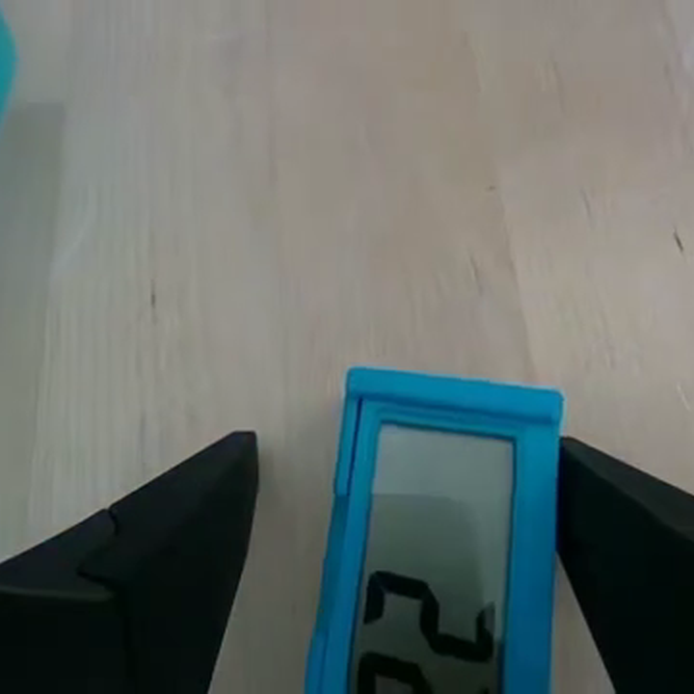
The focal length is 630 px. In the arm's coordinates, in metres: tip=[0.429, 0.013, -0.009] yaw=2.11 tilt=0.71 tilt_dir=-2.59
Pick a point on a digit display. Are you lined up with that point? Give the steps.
Digit display: pixel (442, 550)
Spot straight below the gripper: (398, 462)
Gap right in the image ≈ 0.005 m
Gap up in the image ≈ -0.016 m
Image right, in the arm's axes = (cos(yaw), sin(yaw)) = (cos(2.11), sin(2.11)) = (-0.513, 0.858)
Image up, in the arm's axes = (-sin(yaw), cos(yaw)) = (-0.858, -0.513)
Move = gap right × image right + gap up × image up = 0.005 × (-0.513, 0.858) + (-0.016) × (-0.858, -0.513) = (0.011, 0.012) m
Goal = tip + move = (0.429, 0.013) + (0.011, 0.012) = (0.440, 0.025) m
Length of the move = √(0.011² + 0.012²) = 0.016 m
Lined up (within 0.02 m)? 0.016 < 0.02, so yes
